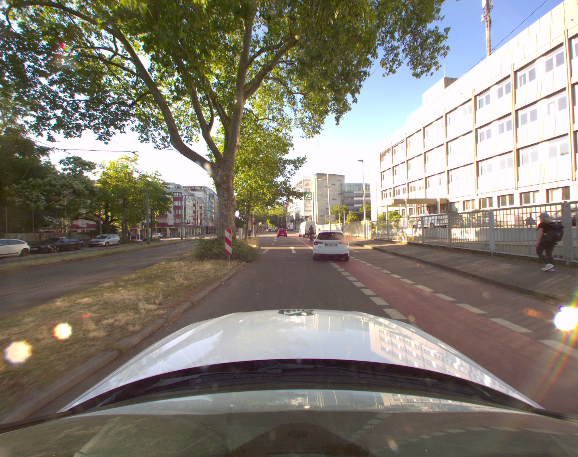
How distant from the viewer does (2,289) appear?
639 centimetres

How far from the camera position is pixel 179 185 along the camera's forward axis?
75197mm

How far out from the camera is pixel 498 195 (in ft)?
92.6

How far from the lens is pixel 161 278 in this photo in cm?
615

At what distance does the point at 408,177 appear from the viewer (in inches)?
1755

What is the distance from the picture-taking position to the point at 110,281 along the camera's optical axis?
7.02 meters

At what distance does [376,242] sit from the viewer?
62.8 ft

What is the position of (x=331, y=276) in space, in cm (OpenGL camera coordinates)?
(122, -153, -683)

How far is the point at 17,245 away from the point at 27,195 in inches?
348

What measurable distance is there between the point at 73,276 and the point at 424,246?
57.5ft

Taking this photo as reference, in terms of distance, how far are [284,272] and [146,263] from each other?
7.93 meters

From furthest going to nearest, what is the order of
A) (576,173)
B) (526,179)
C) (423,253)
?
(526,179)
(576,173)
(423,253)

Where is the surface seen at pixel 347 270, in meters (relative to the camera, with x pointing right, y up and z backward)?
(1.98, -1.53, -7.81)

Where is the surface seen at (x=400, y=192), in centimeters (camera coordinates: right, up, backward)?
(2463, 798, -4972)

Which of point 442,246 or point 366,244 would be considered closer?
point 442,246

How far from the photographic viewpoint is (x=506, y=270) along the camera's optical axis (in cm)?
675

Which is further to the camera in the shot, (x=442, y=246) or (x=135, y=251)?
(x=135, y=251)

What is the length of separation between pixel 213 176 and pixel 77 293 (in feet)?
25.0

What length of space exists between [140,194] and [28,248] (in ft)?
55.3

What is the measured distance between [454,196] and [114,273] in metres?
42.1

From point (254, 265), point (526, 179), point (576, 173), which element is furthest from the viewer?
point (526, 179)

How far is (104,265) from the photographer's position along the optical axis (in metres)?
10.6

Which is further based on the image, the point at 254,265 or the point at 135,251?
the point at 135,251
